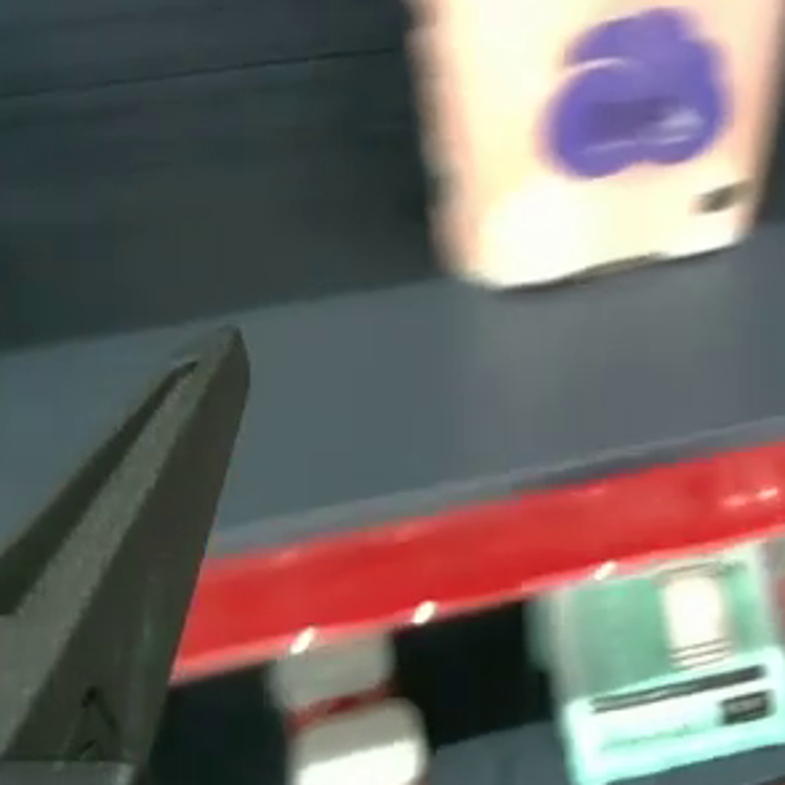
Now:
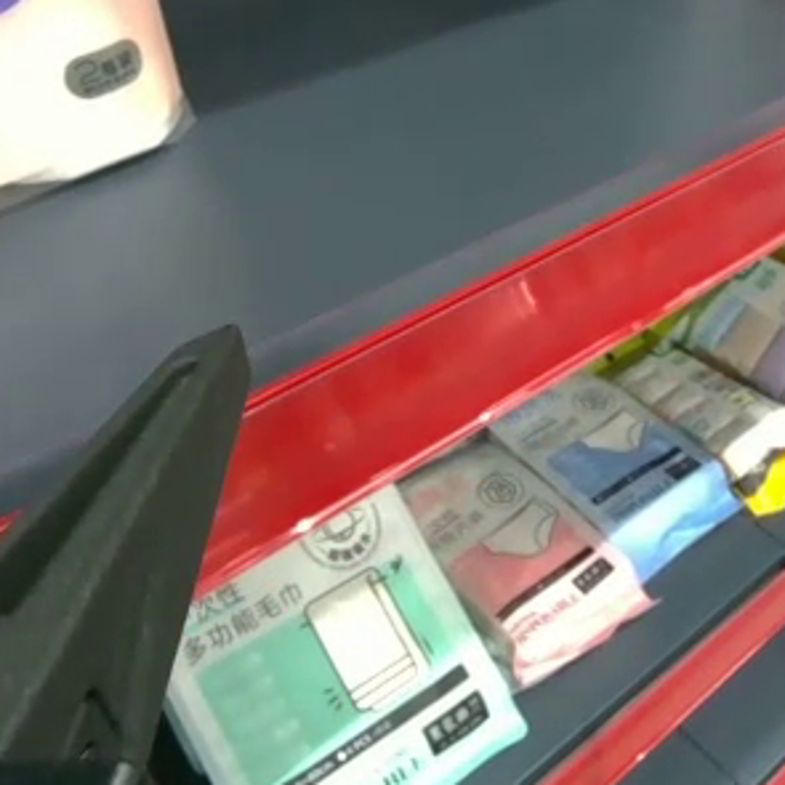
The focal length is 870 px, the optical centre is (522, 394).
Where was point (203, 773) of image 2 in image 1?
[550, 666]
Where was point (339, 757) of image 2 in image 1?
[650, 695]
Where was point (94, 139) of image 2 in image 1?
[692, 238]
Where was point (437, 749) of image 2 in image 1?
[726, 722]
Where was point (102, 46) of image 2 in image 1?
[720, 186]
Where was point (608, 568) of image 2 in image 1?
out of view
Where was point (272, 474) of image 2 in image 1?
[780, 494]
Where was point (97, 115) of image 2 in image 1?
[698, 225]
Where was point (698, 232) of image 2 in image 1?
out of view
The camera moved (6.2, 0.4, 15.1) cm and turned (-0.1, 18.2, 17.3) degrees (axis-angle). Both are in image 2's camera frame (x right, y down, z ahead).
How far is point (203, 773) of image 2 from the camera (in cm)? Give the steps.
Same point in image 1: (550, 666)
Lens distortion: small
Without the rotation = (550, 666) rotated by (0.1, -18.2, -17.3) degrees = (355, 692)
Shift in x = 355 - 203 = 152 px
Pixels from centre = 355 - 522 = -167 px
Depth = (focal length * move right - pixels from centre * move ahead) / shift = (870 * 6.2 - (-167) * 15.1) / 152 = (5394 - (-2521.7)) / 152 = 7915.7 / 152 = 52.1 cm
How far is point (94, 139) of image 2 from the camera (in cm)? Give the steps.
Same point in image 1: (692, 238)
Lens distortion: small
Without the rotation = (692, 238) rotated by (0.1, -18.2, -17.3) degrees = (363, 235)
Shift in x = 363 - 94 = 269 px
Pixels from centre = 363 - 522 = -159 px
Depth = (focal length * move right - pixels from centre * move ahead) / shift = (870 * 6.2 - (-159) * 15.1) / 269 = (5394 - (-2400.9)) / 269 = 7794.9 / 269 = 29.0 cm
